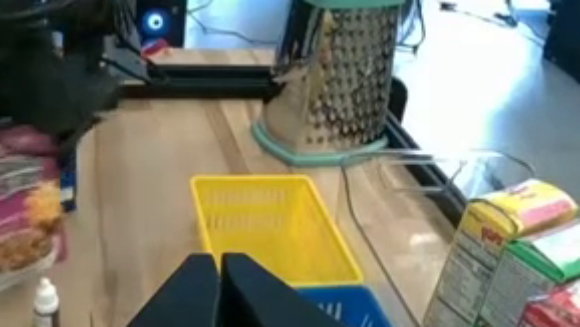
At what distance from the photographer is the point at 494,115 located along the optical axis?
3.056m

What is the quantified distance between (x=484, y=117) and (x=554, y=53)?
91.6 centimetres

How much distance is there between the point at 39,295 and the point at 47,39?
0.604 ft

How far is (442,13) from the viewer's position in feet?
14.127

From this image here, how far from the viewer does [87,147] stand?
0.712m

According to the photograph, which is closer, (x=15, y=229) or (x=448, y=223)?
(x=15, y=229)

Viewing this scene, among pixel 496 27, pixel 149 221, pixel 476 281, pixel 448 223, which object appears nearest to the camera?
pixel 476 281

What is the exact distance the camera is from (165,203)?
64.1 cm

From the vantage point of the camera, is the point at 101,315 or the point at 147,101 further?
the point at 147,101

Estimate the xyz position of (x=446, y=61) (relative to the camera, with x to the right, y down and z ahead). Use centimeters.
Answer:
(77.9, -52.3, 357.0)

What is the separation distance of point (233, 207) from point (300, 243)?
6.7 cm

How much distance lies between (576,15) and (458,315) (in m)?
3.389

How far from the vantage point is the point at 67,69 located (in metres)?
0.411

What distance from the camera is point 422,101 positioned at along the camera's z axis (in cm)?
308.2

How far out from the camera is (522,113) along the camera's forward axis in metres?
3.120

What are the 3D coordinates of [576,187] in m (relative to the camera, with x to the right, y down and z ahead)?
(1.013, 0.090, 2.572)

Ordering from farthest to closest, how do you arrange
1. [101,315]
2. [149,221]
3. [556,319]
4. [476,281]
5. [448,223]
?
[448,223], [149,221], [101,315], [476,281], [556,319]

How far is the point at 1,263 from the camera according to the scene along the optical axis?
17.75 inches

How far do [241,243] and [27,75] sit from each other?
273mm

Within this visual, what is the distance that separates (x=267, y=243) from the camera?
0.612 m

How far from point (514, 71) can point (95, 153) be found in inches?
125.91

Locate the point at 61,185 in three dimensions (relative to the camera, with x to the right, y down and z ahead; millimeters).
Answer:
(-195, 19, 531)

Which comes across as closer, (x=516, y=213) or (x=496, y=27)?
(x=516, y=213)
